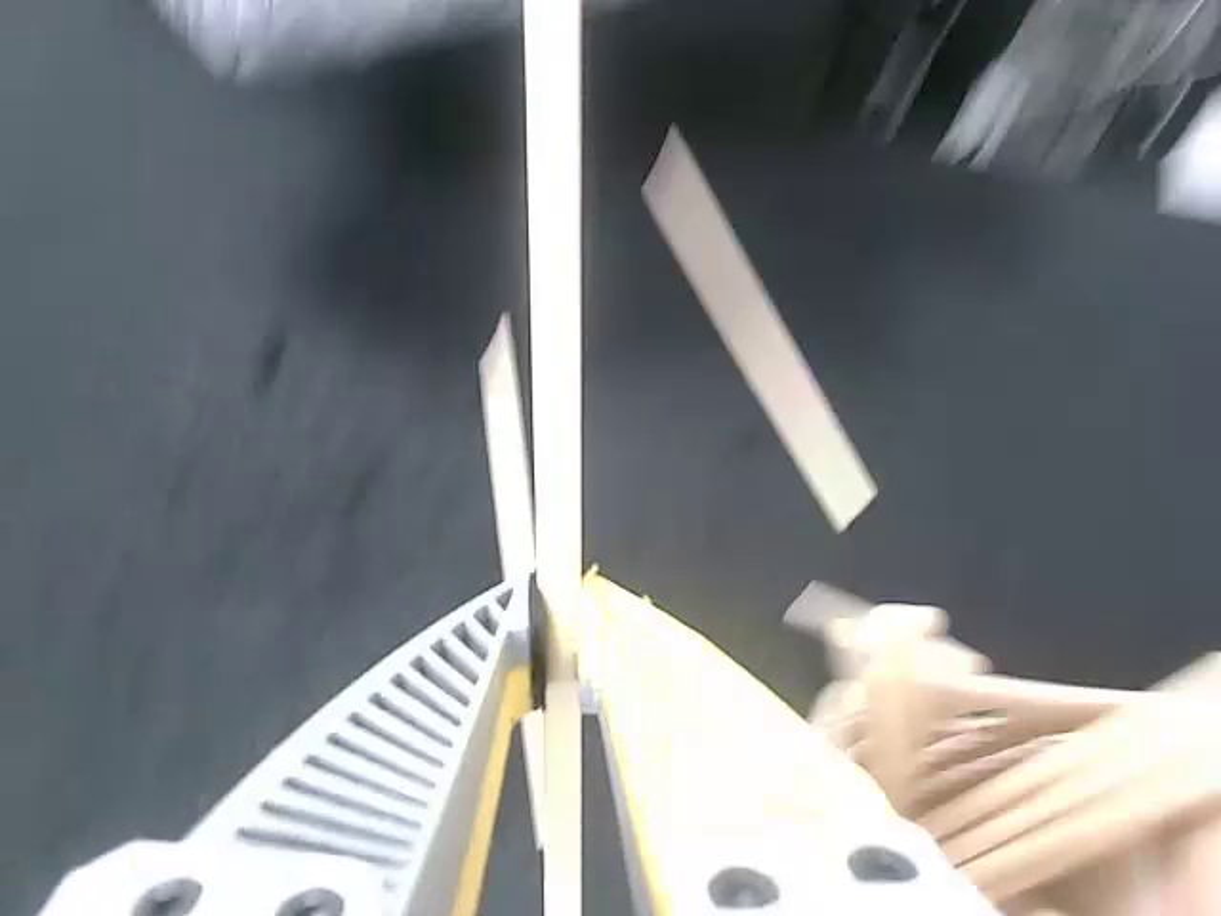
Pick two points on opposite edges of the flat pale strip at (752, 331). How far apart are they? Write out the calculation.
Real size ≈ 3.2 cm
Endpoints: (726, 346), (779, 316)
Apparent size = √((779 - 726)² + (346 - 316)²) = 61 px
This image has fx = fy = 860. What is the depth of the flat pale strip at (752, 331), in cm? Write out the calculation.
Distance from the camera = focal length · real size / apparent size = 860 · 3.2 / 61 = 45.1 cm
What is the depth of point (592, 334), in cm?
43.1
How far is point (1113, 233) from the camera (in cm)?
44.7
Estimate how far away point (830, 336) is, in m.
0.427
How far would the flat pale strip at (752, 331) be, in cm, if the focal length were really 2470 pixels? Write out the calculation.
Distance from the camera = focal length · real size / apparent size = 2470 · 3.2 / 61 = 129.6 cm
